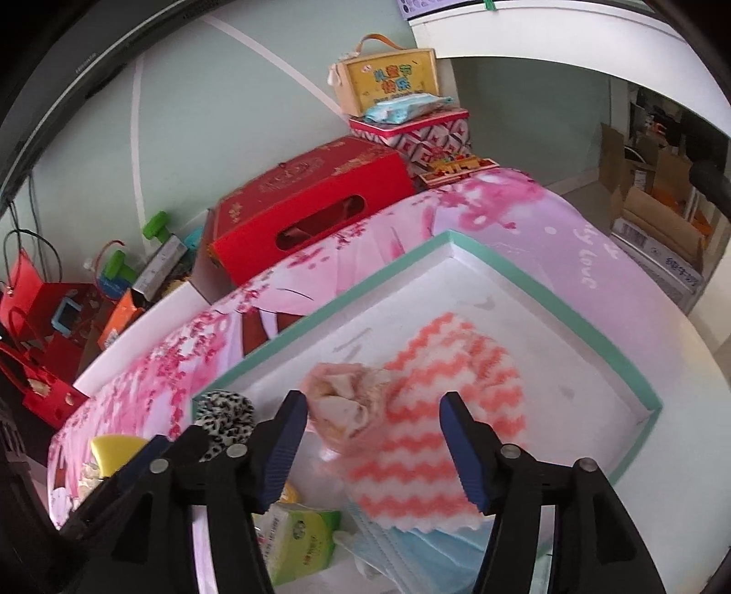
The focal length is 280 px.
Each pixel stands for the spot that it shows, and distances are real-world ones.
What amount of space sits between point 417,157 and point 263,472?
54.5 cm

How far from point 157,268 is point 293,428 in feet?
1.51

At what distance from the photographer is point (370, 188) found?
0.41 m

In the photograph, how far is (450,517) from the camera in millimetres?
99

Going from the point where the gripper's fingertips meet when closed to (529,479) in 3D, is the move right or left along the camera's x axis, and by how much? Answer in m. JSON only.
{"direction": "right", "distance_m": 0.041}

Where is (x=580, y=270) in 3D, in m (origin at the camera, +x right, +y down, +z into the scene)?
(0.197, -0.049, 0.208)

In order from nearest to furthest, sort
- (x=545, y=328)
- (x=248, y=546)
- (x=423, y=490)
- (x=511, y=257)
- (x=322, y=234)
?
(x=248, y=546)
(x=423, y=490)
(x=545, y=328)
(x=511, y=257)
(x=322, y=234)

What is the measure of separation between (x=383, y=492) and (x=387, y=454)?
0.02m

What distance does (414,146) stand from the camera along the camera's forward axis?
446mm

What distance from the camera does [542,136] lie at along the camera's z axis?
0.73 m

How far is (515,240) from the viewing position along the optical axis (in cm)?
25.2

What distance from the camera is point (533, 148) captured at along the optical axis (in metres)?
0.76

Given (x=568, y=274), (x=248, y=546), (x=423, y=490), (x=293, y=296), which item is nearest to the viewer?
(x=248, y=546)

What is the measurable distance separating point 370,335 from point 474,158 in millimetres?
430

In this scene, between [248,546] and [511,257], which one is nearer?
[248,546]

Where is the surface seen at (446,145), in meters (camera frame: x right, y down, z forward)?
(0.149, -0.350, 0.462)

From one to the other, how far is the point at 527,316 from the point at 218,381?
0.881 feet

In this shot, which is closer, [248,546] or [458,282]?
[248,546]

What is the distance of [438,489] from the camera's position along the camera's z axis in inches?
4.35

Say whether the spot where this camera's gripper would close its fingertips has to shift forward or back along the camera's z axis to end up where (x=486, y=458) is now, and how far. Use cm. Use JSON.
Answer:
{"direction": "back", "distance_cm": 5.9}

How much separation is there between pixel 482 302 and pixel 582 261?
0.12 m

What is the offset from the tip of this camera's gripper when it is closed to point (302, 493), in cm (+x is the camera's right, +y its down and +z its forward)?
(-5.0, 8.5, 4.0)

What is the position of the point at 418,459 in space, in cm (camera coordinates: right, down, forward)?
(2.4, 6.8, 12.6)

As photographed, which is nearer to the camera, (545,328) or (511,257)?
(545,328)

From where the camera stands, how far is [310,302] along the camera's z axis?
28.4 centimetres

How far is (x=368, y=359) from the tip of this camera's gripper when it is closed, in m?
0.09

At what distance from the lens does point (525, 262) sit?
0.23 m
